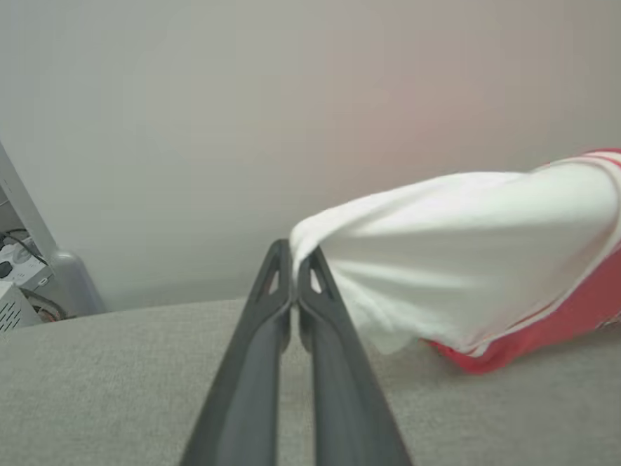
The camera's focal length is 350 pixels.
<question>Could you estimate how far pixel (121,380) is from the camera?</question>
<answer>21.0 cm</answer>
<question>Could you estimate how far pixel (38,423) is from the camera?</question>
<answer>18.5 cm</answer>
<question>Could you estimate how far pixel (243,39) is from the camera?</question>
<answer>32.6 cm</answer>
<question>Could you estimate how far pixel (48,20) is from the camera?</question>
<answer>28.3 cm</answer>
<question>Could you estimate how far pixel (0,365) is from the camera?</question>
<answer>22.0 cm</answer>
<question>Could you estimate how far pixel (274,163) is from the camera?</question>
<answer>41.6 cm</answer>
